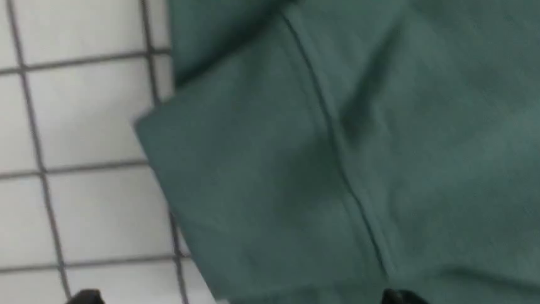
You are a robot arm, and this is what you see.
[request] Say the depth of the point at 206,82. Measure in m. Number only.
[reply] 0.193
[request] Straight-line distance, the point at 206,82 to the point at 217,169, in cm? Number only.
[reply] 3.1
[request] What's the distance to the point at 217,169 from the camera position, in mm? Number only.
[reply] 199
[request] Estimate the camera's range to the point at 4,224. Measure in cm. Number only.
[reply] 21.4
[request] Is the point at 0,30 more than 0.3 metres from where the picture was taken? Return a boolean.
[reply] False
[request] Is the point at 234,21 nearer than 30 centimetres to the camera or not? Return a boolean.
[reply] True
